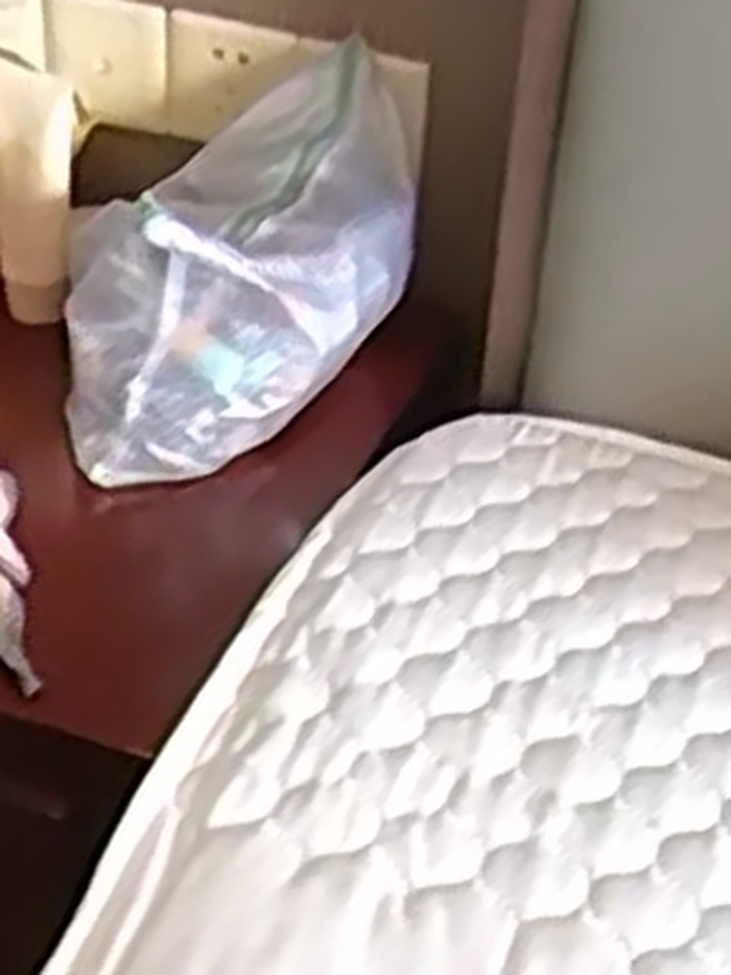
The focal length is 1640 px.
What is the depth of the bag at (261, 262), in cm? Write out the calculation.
Edges: (63, 409), (414, 158)
Actual size ≈ 24.2 cm
Size in the image = sqrt((414 - 63)^2 + (409 - 158)^2) = 432 px
Depth = focal length * actual size / size in the image = 1640 * 24.2 / 432 = 91.9 cm
